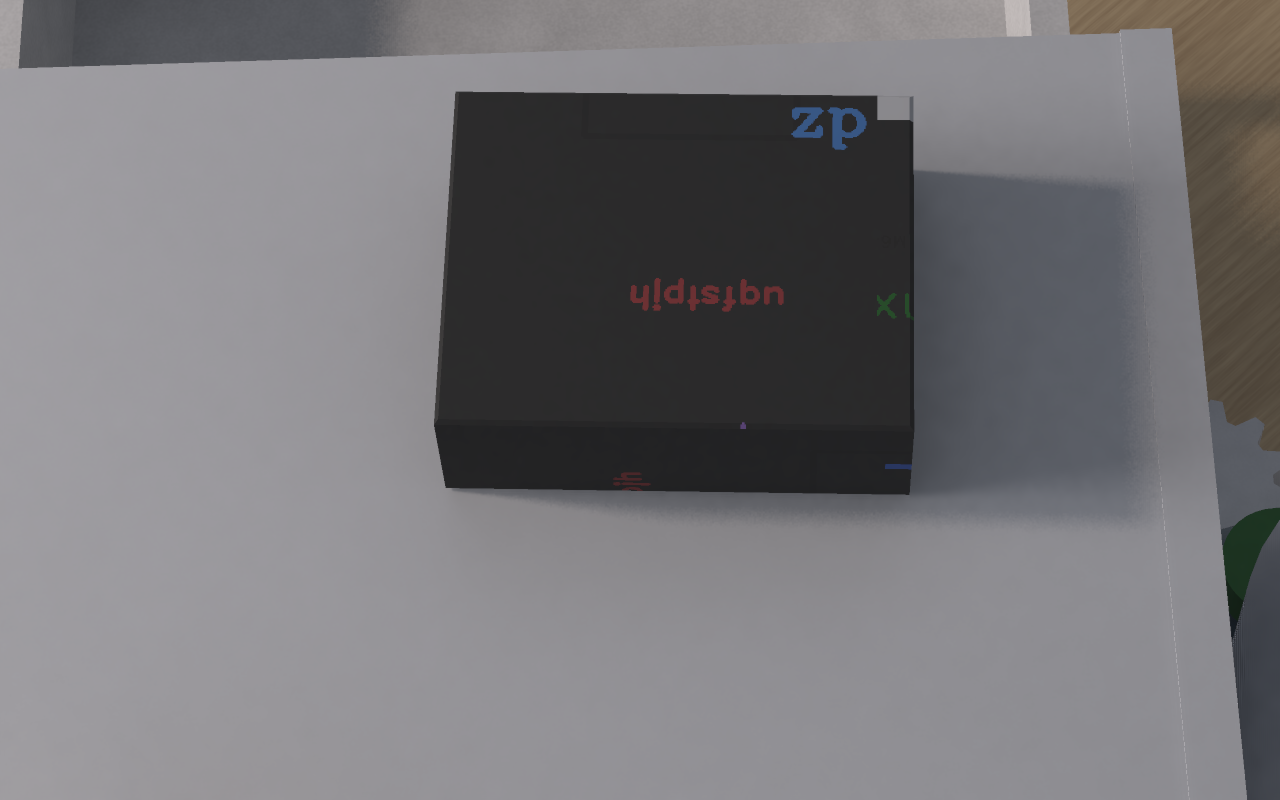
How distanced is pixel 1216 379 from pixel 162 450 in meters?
0.460

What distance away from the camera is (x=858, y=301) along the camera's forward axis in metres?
0.678

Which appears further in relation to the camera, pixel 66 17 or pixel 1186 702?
pixel 66 17

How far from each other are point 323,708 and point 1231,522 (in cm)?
42.2

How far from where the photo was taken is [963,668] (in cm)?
67.5

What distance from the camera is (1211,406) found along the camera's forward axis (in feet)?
3.439

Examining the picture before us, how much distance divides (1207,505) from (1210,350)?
0.402 meters

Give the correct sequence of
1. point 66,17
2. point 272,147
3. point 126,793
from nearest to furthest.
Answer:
point 126,793 → point 272,147 → point 66,17

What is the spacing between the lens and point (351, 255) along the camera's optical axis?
0.719 m

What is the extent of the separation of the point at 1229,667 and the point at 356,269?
0.610 ft

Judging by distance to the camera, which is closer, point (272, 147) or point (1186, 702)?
point (1186, 702)

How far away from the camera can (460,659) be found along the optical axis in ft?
2.227

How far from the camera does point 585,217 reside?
0.688 meters

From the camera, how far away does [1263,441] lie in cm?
106.9

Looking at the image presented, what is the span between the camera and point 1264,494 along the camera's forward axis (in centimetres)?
103.5

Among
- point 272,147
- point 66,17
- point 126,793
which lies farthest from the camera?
point 66,17

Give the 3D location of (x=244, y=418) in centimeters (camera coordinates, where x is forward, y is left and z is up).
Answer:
(70.3, 7.6, -0.4)

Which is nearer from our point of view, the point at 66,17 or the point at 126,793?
the point at 126,793

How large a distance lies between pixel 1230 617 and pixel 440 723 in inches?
12.88

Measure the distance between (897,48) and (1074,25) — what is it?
0.411m

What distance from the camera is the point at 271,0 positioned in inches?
33.11

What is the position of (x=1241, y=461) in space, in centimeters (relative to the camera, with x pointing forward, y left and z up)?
(104.0, -17.1, -1.8)

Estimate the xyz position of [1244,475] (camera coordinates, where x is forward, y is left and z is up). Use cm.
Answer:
(103.8, -17.2, -2.1)
